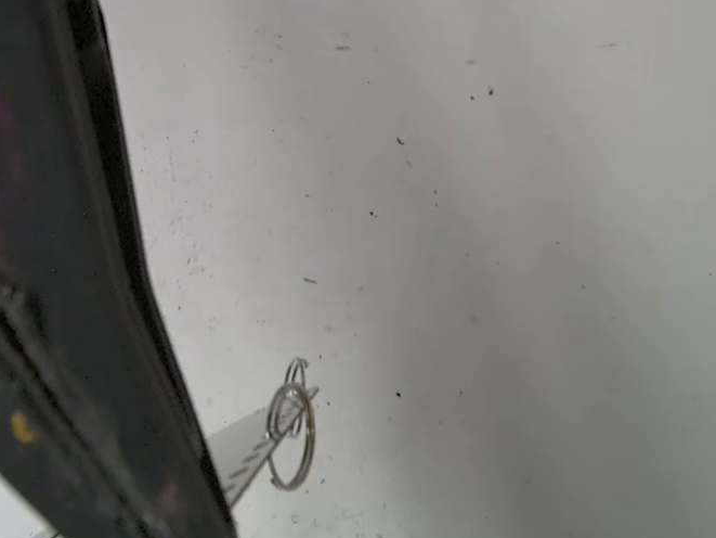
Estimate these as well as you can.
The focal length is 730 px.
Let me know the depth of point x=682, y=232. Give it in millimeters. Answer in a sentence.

In this image, the depth of point x=682, y=232 is roughly 558 mm.

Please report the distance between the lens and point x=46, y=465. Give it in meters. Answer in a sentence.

The distance between the lens and point x=46, y=465 is 0.066 m.

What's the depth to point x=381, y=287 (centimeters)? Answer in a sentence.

From where the picture was taken, point x=381, y=287 is about 46.4 cm away.

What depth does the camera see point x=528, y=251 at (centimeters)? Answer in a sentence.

From where the picture was taken, point x=528, y=251 is about 50.9 cm away.

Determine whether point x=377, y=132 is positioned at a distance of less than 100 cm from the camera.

yes

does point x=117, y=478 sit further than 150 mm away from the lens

no

